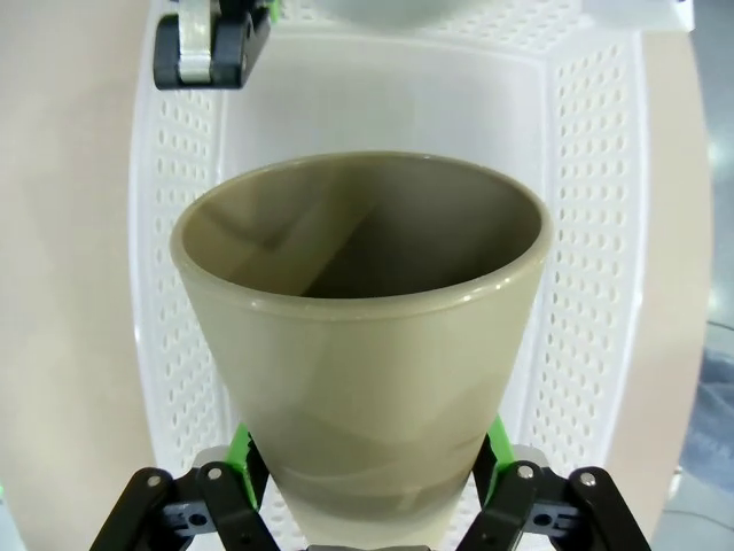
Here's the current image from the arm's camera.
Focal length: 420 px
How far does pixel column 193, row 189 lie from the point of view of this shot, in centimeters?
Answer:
18.2 cm
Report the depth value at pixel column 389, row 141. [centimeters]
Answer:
21.8 cm
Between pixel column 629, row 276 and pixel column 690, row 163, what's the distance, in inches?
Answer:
6.9 in
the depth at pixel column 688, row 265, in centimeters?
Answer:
24.9 cm
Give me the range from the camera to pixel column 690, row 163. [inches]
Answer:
9.4 in
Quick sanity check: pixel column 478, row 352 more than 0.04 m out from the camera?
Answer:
yes
